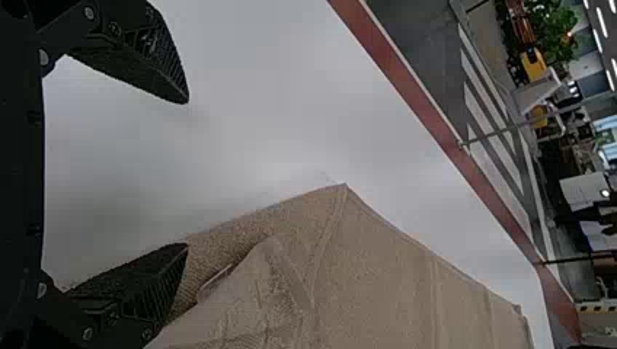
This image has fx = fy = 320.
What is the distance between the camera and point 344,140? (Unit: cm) 38.2 centimeters
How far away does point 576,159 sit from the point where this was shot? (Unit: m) 7.258 meters
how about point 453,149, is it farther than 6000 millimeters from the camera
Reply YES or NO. NO
